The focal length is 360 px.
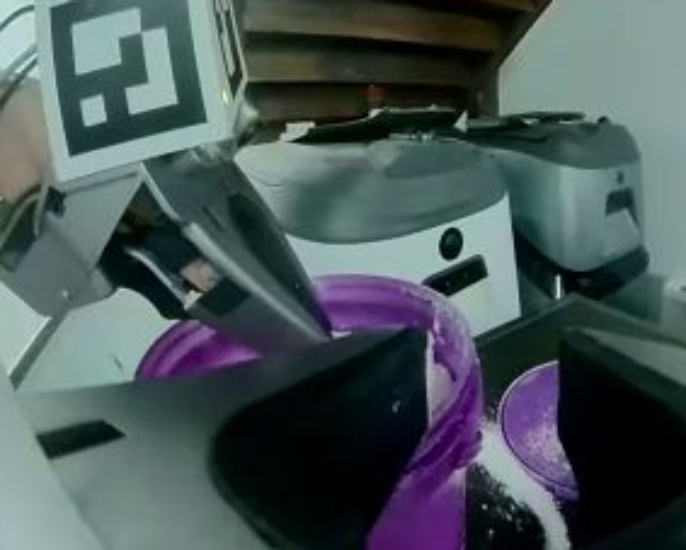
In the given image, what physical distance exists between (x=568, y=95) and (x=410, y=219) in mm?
1199

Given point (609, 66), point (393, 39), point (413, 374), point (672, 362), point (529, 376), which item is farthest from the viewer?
point (393, 39)

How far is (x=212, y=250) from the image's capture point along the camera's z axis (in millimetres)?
154

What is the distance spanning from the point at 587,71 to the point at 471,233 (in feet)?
3.567

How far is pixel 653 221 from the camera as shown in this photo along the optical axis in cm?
99.9

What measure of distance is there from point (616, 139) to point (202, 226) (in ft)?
3.563

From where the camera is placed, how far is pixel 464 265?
59.3 cm

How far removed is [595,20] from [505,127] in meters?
0.702

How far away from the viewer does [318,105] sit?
1.686 meters

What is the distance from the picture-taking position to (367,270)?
523 millimetres

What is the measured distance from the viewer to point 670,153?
2.780 ft

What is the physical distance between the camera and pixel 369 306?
0.265 metres

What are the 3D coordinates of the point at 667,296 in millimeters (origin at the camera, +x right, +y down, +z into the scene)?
(760, 114, 687)

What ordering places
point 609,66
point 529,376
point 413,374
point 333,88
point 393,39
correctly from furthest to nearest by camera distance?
point 333,88 → point 393,39 → point 609,66 → point 529,376 → point 413,374

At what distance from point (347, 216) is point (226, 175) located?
324 millimetres

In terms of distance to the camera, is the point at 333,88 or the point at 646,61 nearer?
the point at 646,61

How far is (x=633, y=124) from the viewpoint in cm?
93.9

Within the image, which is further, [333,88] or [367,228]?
[333,88]

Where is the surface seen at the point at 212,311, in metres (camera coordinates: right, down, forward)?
(-0.055, 0.016, 0.170)

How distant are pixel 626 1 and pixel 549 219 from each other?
89.9 cm

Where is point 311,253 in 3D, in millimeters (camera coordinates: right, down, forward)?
(-41, -28, 512)

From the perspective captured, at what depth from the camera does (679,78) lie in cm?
70.8

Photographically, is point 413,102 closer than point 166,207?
No
